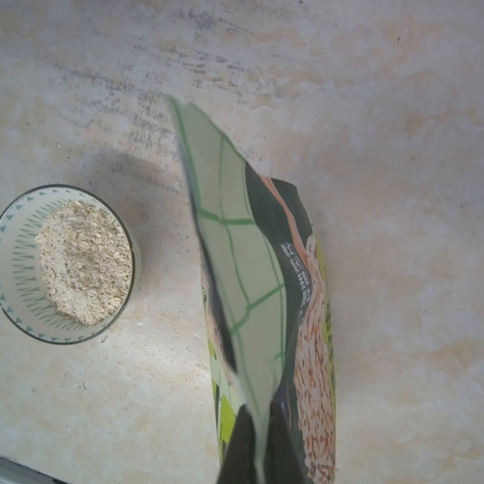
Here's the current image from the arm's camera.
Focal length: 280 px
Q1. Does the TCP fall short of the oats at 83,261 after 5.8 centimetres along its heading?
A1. Yes

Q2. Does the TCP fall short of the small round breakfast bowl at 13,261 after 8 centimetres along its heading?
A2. Yes

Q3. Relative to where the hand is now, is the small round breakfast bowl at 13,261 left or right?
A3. Left

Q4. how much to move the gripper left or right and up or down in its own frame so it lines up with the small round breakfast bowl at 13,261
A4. 20.4 centimetres to the left / 2.0 centimetres down

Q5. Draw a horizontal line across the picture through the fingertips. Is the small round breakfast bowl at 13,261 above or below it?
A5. Above

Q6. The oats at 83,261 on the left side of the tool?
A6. Yes

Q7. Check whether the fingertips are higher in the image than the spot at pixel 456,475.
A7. Yes

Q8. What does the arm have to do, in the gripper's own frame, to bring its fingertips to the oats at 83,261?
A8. 15.1 centimetres to the left / 2.3 centimetres down / 13.6 centimetres forward

